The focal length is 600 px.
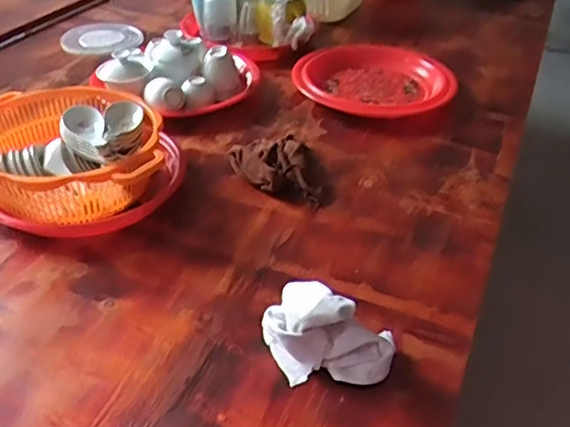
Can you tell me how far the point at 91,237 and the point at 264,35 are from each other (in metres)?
0.55

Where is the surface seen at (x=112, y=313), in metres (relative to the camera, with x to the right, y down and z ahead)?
(-0.166, 0.096, 0.573)

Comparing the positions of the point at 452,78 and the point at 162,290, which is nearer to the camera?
the point at 162,290

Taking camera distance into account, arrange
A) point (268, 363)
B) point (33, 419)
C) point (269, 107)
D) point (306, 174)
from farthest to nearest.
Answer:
point (269, 107) → point (306, 174) → point (268, 363) → point (33, 419)

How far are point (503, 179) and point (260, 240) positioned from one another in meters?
0.34

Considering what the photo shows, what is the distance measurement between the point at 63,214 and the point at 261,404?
1.055 ft

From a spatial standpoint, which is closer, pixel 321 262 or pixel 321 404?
pixel 321 404

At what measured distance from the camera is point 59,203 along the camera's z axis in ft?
2.17

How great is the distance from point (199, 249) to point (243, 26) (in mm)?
543

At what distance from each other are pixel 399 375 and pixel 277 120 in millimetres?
483

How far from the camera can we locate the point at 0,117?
2.367 ft

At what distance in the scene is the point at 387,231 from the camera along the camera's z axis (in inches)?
26.98

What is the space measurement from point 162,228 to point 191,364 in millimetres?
191

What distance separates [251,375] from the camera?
518 millimetres

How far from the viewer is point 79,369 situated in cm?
52.3

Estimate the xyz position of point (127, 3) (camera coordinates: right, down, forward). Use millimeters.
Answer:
(-343, -457, 1297)

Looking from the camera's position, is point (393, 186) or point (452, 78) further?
point (452, 78)

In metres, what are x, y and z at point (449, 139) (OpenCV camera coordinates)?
(0.229, -0.104, 0.830)

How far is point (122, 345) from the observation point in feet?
1.78

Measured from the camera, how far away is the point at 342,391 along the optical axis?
1.671 feet

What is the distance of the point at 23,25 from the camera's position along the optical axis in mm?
1066

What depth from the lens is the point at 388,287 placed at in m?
0.61

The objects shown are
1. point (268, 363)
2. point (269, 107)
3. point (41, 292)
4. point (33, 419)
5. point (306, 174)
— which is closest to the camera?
point (33, 419)
